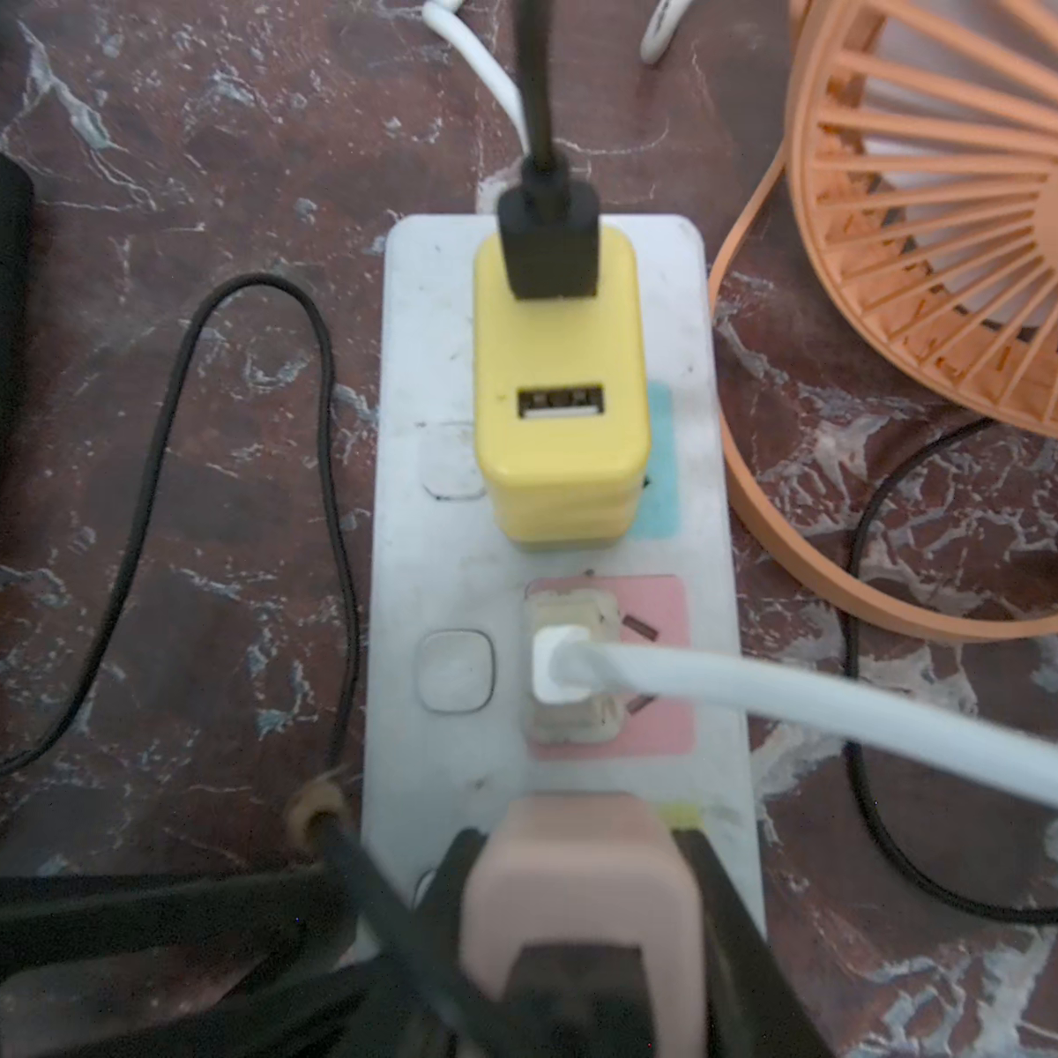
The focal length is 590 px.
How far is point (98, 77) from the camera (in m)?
0.187
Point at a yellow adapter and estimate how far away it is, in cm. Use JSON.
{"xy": [559, 350], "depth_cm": 8.8}
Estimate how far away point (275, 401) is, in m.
0.165
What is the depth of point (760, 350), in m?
0.175
